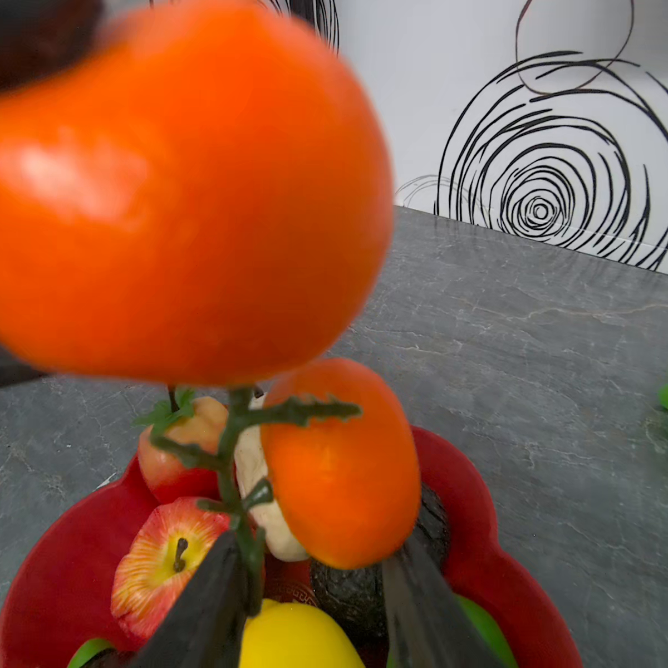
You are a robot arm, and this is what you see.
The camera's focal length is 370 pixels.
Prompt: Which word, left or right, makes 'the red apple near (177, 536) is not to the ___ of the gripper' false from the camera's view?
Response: Left

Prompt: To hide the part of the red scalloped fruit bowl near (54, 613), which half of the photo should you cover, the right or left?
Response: Left

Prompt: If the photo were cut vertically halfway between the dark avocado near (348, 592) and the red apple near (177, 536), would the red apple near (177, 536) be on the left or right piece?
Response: Left

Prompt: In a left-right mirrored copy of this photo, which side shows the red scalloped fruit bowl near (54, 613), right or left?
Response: Right

